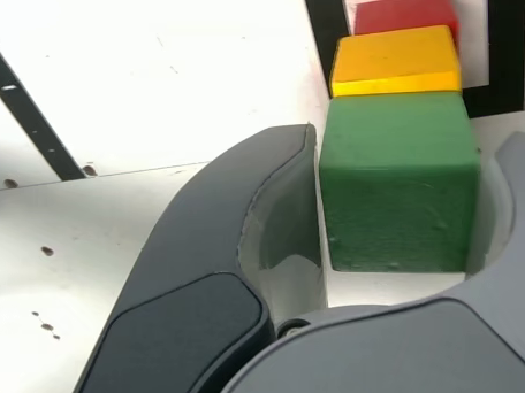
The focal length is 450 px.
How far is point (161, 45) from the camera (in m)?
0.229
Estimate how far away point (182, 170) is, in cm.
27.8
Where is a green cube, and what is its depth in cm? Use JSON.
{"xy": [398, 182], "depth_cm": 10.8}
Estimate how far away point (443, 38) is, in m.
0.156
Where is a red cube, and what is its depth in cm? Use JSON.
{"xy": [406, 13], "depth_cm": 18.5}
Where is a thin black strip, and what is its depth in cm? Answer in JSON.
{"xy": [4, 85], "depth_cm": 25.5}
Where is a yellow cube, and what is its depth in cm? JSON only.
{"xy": [396, 61], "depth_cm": 14.7}
